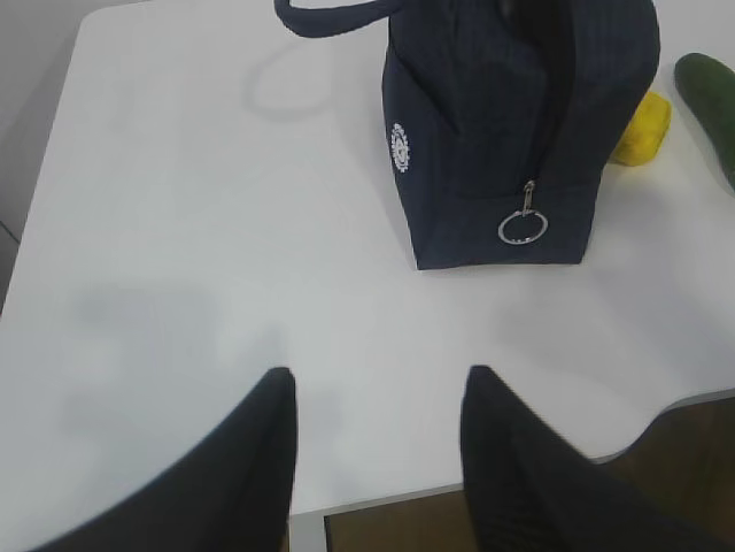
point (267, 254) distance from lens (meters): 0.431
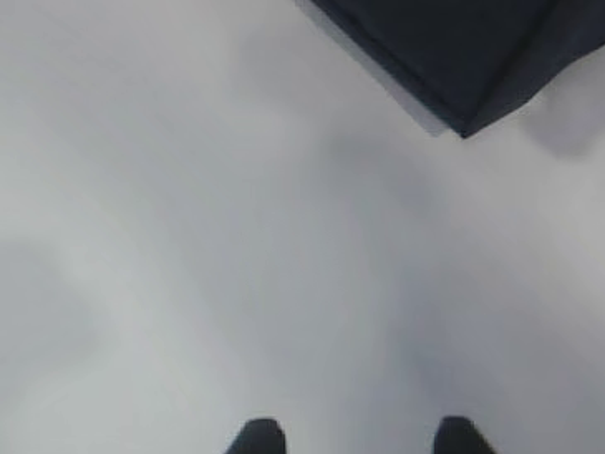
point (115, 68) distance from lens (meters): 0.344
